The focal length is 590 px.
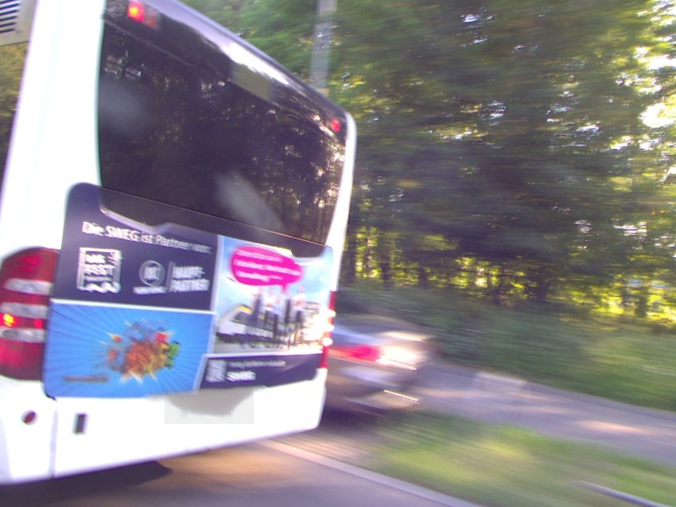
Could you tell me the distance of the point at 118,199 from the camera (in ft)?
7.98

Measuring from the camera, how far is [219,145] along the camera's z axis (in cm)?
270

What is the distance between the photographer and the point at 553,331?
9637 millimetres

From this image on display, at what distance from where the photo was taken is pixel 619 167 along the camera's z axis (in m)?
8.48

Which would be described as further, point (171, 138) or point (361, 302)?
point (361, 302)

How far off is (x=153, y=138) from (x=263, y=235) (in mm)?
748

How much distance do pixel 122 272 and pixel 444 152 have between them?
6.89m

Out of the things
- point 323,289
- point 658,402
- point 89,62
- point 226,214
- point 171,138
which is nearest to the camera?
point 89,62

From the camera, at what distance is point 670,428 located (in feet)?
23.1

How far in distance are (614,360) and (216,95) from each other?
343 inches

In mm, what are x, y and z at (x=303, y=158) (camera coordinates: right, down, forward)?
(-188, -498, 3286)

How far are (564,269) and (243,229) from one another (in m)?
8.16

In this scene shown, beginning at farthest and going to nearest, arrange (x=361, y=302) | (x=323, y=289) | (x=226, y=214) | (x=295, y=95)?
(x=361, y=302), (x=323, y=289), (x=295, y=95), (x=226, y=214)

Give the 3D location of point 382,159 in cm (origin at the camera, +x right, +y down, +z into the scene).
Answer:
(31, -62, 403)

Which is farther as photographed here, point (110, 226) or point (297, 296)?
point (297, 296)

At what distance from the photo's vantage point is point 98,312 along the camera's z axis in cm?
238

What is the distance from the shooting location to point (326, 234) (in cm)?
362

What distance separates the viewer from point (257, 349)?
311cm

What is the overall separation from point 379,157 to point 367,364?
1.39 m

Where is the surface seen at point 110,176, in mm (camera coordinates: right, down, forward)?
(-897, -291, 2435)

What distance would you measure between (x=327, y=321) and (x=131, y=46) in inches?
72.5

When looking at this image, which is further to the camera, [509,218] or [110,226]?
[509,218]

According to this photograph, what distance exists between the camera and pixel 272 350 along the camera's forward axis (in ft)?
10.6
